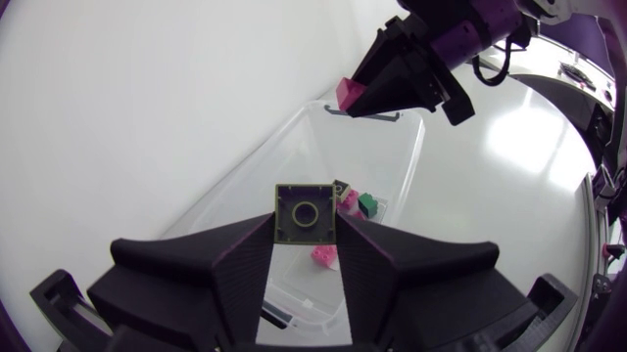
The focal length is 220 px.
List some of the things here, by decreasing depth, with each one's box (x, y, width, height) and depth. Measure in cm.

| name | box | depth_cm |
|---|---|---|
| green toy block | [333, 180, 18, 23] | 37.5 |
| clear plastic bin | [164, 101, 260, 241] | 35.2 |
| green toy block | [359, 193, 19, 25] | 34.7 |
| green toy block | [274, 184, 62, 60] | 11.9 |

